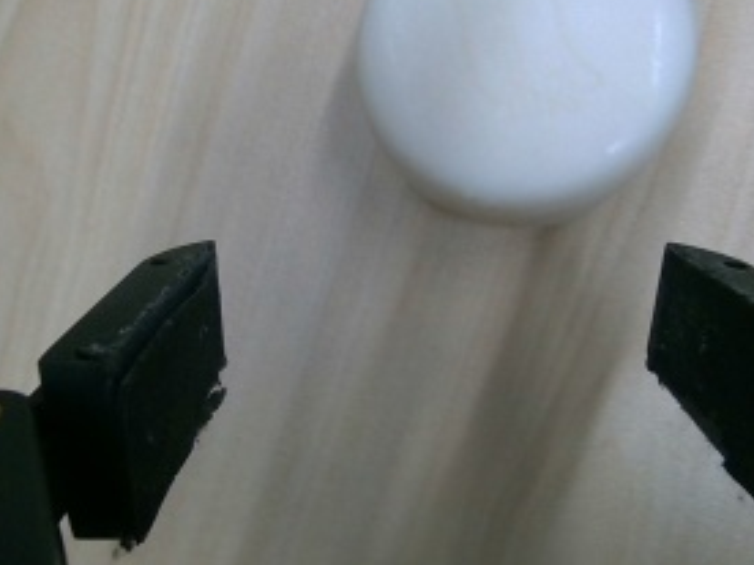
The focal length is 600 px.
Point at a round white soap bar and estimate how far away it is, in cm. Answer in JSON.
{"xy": [528, 42], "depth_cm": 10.9}
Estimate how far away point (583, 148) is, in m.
0.11
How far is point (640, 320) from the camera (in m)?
0.14
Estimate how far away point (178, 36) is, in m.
0.16
